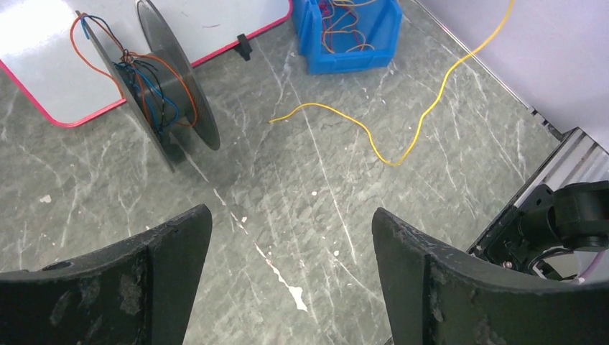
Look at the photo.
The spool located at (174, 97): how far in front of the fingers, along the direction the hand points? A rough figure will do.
approx. 217 millimetres
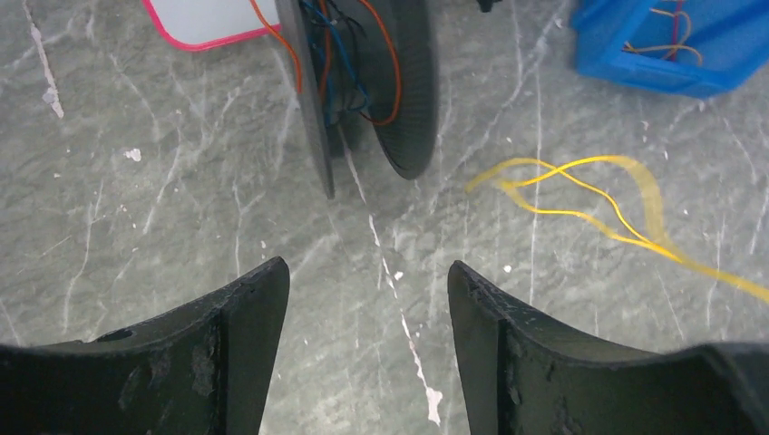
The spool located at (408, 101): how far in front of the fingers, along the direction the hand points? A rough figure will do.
approx. 133 millimetres
